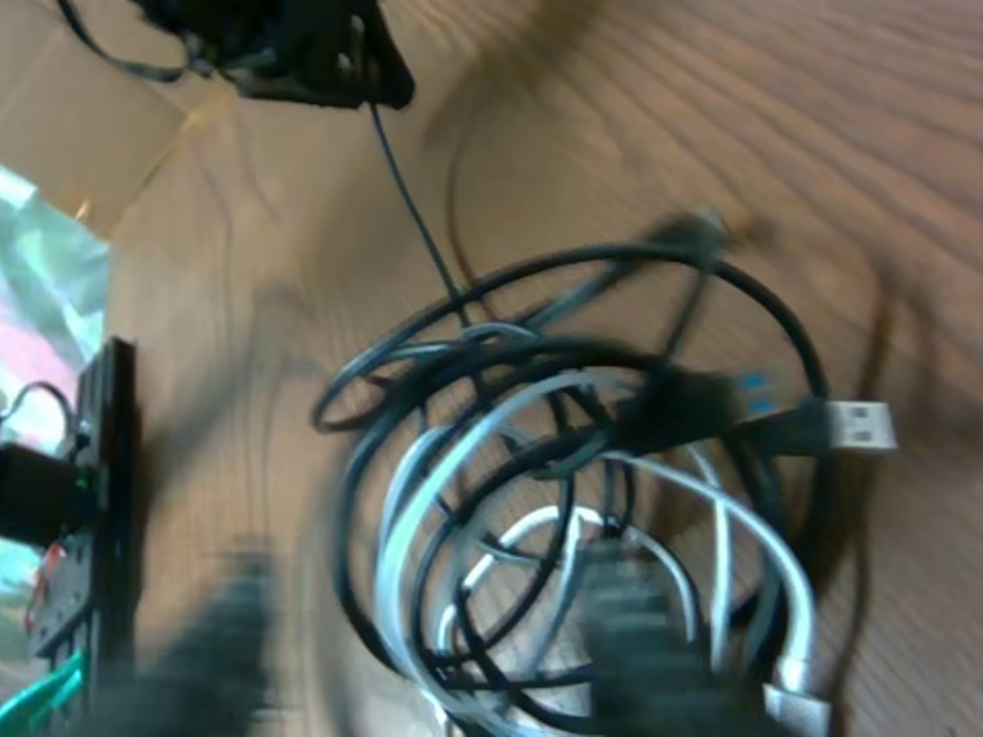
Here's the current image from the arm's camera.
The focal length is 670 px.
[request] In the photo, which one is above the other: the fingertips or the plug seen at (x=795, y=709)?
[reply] In the photo, the fingertips are above the plug seen at (x=795, y=709).
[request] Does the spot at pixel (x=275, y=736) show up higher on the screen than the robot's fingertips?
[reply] No.
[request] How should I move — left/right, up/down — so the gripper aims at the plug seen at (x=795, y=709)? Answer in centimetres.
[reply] Lining up the fingers on the plug seen at (x=795, y=709) means moving them 9.5 cm to the right and 7.5 cm down.
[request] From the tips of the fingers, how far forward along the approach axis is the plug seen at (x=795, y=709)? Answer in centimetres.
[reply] Measured along the approach axis, the fingertips are short of the plug seen at (x=795, y=709) by 4.3 cm.
